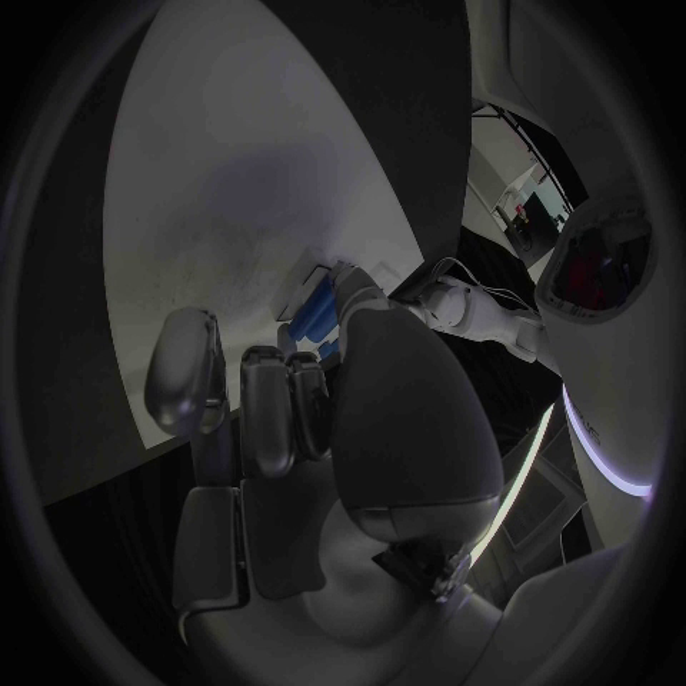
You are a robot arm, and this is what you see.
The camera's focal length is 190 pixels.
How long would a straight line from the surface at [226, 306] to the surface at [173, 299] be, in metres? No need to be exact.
0.04 metres
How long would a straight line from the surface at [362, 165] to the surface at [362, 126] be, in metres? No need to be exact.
0.02 metres
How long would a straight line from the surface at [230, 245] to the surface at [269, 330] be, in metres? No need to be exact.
0.09 metres
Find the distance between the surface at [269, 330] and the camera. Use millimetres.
170 millimetres
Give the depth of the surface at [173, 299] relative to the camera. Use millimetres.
78 millimetres
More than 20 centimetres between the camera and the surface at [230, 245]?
No
